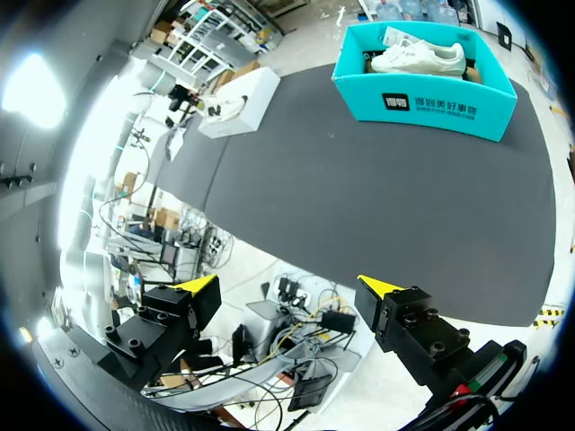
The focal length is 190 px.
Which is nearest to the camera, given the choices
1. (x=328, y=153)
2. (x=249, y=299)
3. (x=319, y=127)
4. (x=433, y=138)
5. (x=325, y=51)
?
(x=433, y=138)

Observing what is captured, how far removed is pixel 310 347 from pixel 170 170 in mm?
1623

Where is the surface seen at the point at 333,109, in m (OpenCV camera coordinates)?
(0.133, -0.305, 0.497)

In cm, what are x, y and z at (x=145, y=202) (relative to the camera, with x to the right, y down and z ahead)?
(-341.4, -22.4, 358.1)

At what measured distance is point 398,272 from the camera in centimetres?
31.9

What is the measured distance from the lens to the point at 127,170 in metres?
3.007

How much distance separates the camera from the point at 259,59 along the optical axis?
2721mm

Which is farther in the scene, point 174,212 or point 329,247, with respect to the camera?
point 174,212

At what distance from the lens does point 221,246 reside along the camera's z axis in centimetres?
181.8

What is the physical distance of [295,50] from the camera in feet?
7.016

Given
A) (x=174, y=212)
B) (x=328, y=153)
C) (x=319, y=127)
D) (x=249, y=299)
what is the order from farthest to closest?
(x=174, y=212) → (x=249, y=299) → (x=319, y=127) → (x=328, y=153)

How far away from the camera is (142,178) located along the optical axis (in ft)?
10.904

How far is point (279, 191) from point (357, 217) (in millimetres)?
237

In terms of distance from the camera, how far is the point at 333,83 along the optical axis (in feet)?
1.712

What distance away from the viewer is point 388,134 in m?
0.386

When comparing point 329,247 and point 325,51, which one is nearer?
point 329,247

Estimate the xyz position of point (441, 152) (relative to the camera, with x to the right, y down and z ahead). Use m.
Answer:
(0.334, -0.131, 0.303)

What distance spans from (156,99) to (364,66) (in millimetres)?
4712

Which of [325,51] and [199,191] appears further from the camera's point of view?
[325,51]

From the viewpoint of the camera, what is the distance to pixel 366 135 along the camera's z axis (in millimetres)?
421

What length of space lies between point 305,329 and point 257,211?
0.869 metres

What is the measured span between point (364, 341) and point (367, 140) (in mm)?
1018

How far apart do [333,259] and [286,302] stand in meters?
0.866
